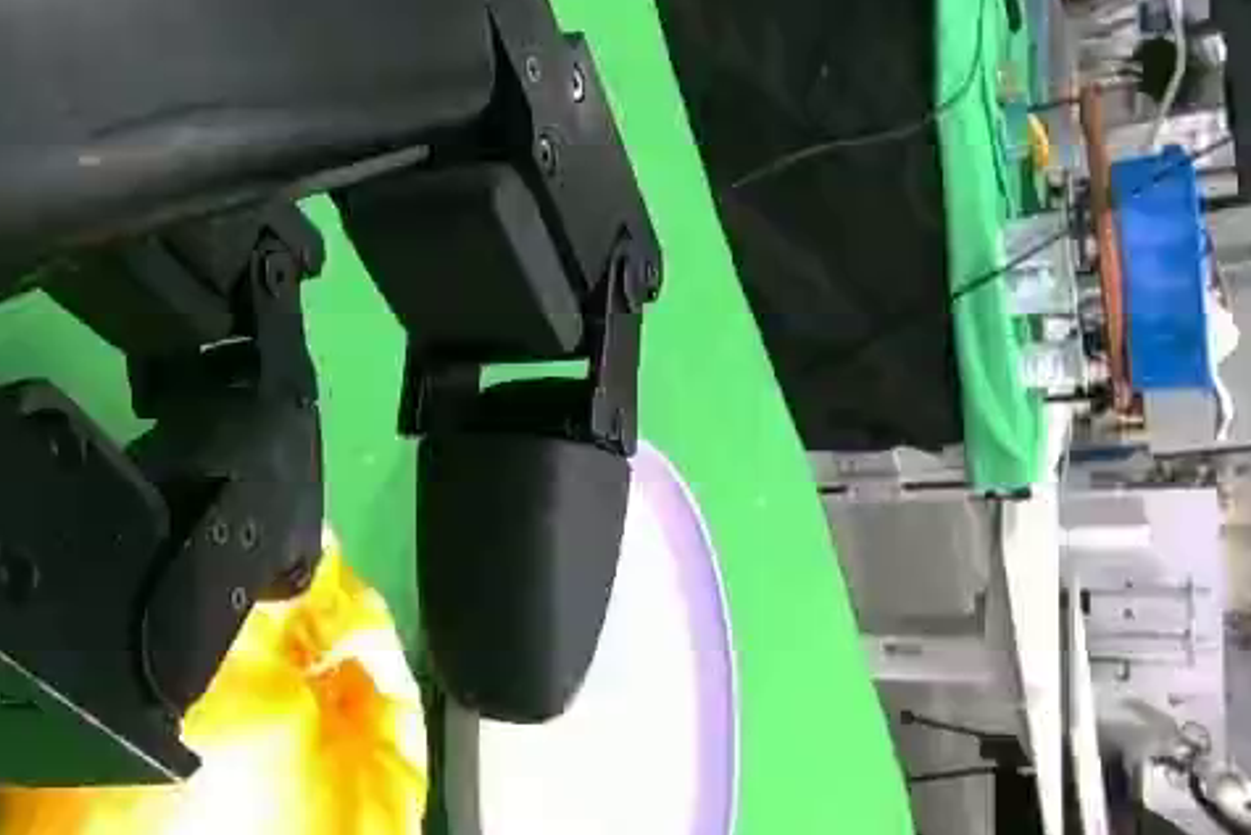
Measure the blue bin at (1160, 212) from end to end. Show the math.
Physical size: about 24.0 cm
Endpoints: (1153, 155), (1175, 388)
Size in the image = sqrt((1175 - 1153)^2 + (388 - 155)^2) = 234 px
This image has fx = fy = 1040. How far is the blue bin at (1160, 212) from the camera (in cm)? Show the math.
Depth = focal length * physical size / size in the image = 1040 * 24.0 / 234 = 106.7 cm
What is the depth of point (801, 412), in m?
1.134
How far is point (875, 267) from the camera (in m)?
0.999
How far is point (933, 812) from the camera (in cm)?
372.0
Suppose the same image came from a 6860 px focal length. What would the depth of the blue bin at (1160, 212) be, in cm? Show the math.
Depth = focal length * physical size / size in the image = 6860 * 24.0 / 234 = 703.6 cm
